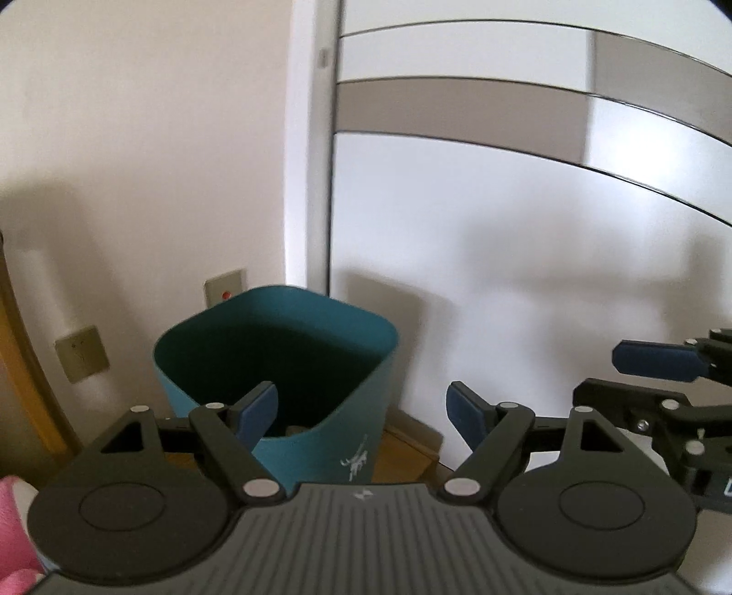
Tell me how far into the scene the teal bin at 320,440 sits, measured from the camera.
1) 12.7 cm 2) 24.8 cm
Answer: 2
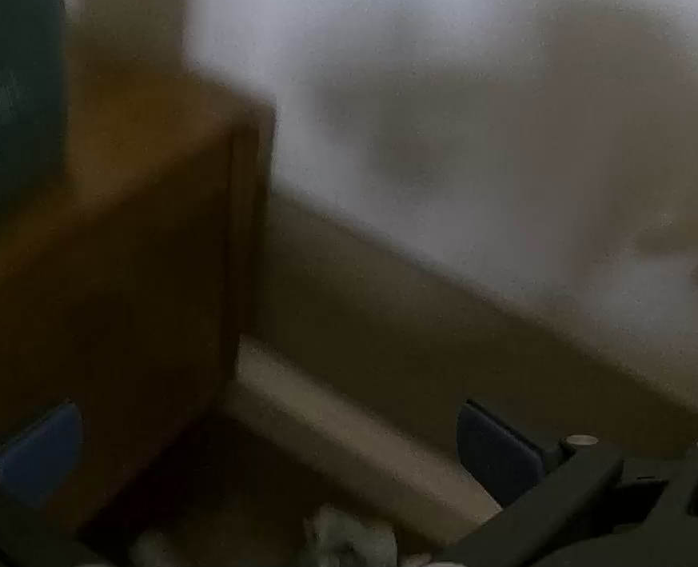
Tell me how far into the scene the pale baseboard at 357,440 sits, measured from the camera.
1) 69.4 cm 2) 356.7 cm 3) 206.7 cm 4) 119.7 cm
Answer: 1
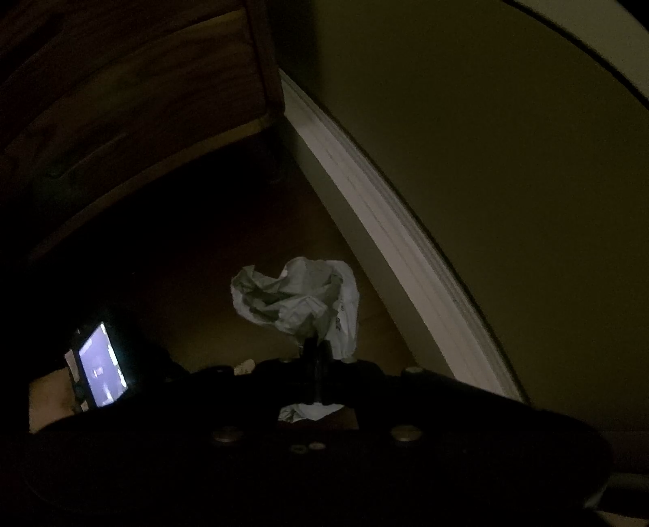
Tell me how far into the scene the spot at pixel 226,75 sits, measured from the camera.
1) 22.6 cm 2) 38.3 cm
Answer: 1
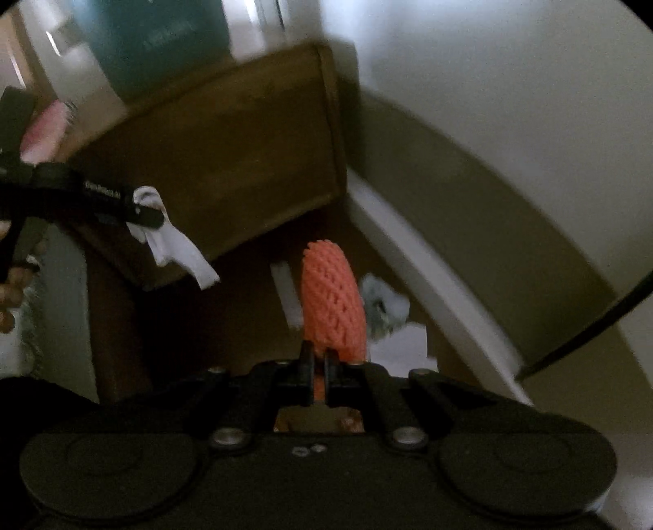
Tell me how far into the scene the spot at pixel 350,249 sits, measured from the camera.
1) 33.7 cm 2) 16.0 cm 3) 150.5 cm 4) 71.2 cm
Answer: 4
